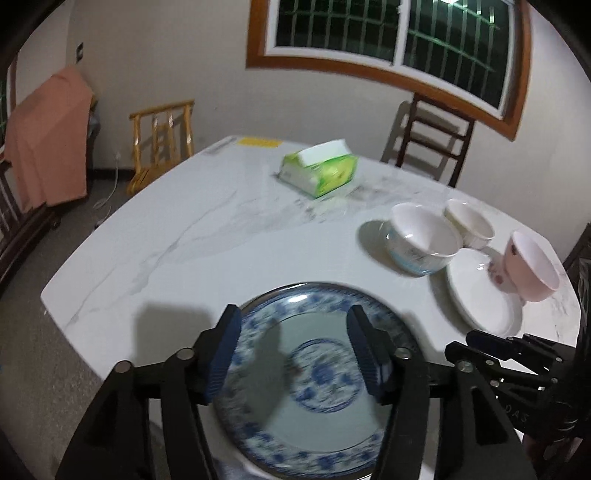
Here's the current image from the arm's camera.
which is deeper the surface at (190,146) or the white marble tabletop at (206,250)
The surface at (190,146)
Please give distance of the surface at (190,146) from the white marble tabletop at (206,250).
109.8 centimetres
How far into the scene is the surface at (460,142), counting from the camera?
87.2 centimetres
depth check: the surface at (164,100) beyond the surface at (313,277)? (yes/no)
Yes
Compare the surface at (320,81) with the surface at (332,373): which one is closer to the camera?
The surface at (332,373)
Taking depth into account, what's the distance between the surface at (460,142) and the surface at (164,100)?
180.2 centimetres
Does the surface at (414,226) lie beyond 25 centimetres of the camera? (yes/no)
Yes
